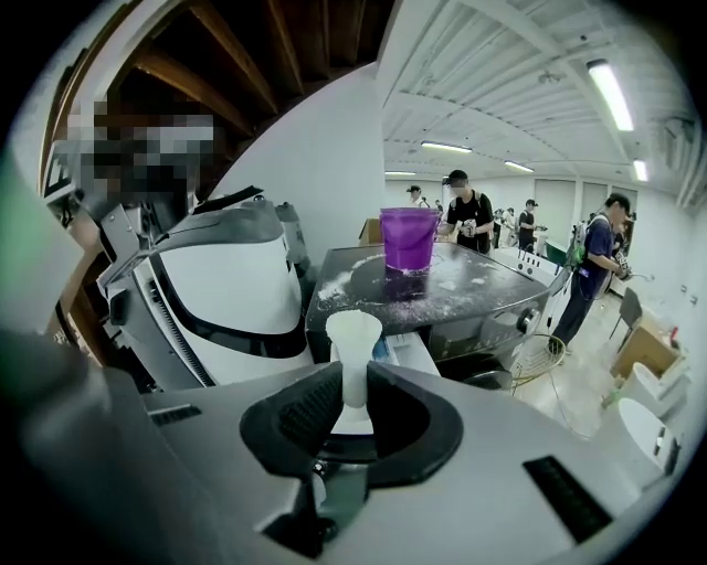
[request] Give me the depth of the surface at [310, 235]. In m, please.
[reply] 1.598
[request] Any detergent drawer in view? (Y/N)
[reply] Y.
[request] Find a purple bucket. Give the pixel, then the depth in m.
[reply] [408, 237], 0.406 m
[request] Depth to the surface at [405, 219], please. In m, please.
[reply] 0.380
